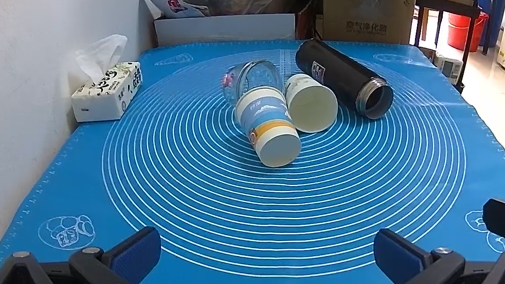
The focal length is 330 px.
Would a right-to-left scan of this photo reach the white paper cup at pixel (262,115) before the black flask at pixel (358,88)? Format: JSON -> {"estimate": "no"}
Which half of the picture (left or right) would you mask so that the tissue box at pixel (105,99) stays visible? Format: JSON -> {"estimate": "right"}
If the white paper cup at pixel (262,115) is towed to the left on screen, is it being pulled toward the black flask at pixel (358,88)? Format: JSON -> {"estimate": "no"}
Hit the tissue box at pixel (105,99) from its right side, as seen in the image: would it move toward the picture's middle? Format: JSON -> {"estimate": "no"}
